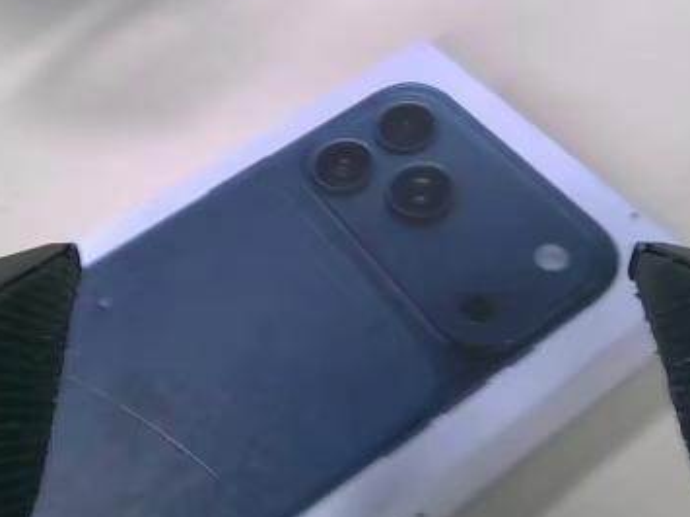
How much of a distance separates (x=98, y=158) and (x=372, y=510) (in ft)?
0.474

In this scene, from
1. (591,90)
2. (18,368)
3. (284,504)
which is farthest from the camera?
(591,90)

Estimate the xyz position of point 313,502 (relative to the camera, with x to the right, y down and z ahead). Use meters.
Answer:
(-0.006, 0.044, 0.140)

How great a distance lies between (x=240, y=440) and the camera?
5.79 inches

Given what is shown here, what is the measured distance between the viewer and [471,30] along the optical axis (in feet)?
0.789

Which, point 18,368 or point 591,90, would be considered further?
point 591,90

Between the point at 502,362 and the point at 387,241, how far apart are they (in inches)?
1.41

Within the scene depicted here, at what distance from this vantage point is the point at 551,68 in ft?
0.744

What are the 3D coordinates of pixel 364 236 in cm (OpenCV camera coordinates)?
(0.4, -0.5, 16.9)

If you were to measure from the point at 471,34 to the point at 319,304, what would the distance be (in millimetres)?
121

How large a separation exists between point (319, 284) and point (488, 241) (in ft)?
0.120

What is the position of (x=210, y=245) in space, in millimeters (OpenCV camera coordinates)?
(-31, -3, 174)

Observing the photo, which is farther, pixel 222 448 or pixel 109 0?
pixel 109 0

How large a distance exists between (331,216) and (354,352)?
0.034 meters

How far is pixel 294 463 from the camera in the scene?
14.4cm

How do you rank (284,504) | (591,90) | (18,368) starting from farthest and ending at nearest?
(591,90) → (284,504) → (18,368)

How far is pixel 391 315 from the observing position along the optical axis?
15.8 centimetres

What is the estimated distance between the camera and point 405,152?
7.09 inches

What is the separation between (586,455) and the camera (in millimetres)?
162

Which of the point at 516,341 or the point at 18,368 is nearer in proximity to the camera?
the point at 18,368

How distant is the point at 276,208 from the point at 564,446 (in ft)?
0.260

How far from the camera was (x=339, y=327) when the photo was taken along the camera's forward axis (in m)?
0.158

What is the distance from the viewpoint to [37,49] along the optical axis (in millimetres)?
262
